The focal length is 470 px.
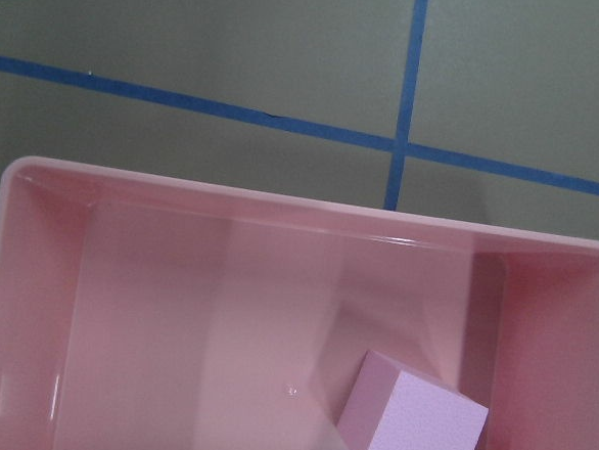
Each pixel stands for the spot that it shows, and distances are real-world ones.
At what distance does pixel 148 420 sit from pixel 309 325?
0.126 metres

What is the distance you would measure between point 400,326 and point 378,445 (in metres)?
0.091

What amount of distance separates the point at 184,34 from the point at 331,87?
111 mm

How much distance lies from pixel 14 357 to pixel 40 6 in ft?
0.769

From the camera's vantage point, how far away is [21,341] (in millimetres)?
255

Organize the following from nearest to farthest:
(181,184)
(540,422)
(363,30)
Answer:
1. (181,184)
2. (540,422)
3. (363,30)

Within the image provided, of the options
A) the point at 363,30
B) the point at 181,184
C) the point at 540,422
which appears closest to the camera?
the point at 181,184

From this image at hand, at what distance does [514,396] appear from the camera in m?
0.334

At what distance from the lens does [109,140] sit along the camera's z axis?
12.81 inches

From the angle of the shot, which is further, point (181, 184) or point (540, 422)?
point (540, 422)

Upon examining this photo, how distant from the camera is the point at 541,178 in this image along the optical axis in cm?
36.5

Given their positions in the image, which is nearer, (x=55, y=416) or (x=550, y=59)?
(x=55, y=416)

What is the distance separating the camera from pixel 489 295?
0.354m

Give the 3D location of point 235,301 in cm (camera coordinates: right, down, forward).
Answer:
(-4.5, 5.3, 33.0)

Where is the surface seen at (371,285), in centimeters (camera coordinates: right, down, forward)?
(5.2, 4.4, 34.2)

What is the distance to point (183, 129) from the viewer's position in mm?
332

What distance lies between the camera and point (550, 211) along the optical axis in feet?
1.195

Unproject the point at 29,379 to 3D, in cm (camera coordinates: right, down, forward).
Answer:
(-15.6, 8.9, 27.0)

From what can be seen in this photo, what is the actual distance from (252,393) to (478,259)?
0.190 metres

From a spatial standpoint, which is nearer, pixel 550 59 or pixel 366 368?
pixel 366 368

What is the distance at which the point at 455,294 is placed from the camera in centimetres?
35.1

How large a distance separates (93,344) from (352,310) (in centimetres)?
17.9

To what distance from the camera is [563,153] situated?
1.205 feet
